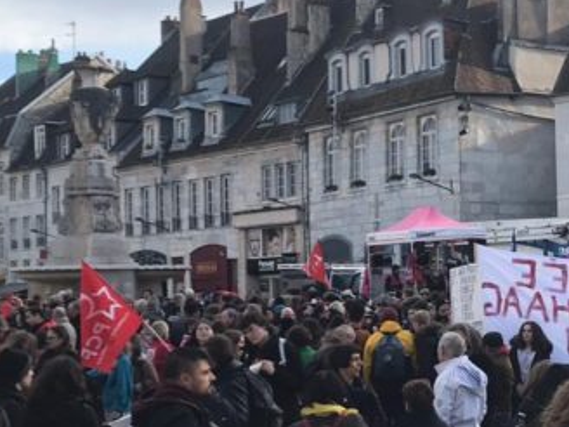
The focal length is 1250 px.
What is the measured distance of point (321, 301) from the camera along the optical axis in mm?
17907

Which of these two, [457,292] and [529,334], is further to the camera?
[457,292]

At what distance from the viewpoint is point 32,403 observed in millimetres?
7934

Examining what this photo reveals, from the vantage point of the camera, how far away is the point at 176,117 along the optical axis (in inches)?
2165

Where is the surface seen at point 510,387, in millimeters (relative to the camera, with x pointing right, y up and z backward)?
(1953, -1511, -10628)

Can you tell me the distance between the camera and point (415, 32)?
140 feet

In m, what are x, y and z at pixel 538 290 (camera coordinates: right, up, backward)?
(2.36, -0.71, -11.41)

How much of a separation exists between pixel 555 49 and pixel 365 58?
280 inches

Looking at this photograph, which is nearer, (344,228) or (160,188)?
(344,228)

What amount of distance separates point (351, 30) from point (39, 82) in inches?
1057

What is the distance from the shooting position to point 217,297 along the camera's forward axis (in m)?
20.6

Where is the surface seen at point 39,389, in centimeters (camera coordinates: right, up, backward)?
(-149, -109, -793)

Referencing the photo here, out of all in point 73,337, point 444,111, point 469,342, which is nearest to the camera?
point 469,342

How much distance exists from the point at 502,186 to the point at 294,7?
45.6ft

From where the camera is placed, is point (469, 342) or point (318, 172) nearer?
point (469, 342)

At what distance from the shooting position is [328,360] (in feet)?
27.8

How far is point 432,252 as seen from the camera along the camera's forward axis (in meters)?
28.3

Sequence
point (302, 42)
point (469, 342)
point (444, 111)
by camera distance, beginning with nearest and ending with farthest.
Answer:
point (469, 342) → point (444, 111) → point (302, 42)

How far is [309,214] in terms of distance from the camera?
152ft

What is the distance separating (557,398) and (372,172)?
38.9 m

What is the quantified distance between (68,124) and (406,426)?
56.0 m

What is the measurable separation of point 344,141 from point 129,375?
3292cm

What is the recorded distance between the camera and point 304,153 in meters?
47.1
